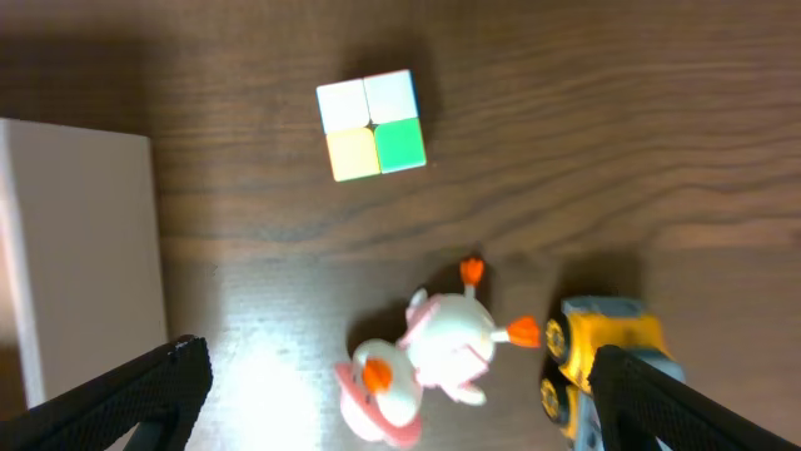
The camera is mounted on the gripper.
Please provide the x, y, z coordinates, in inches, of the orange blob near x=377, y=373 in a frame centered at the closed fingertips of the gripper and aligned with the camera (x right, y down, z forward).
-0.4, 2.0, 5.4
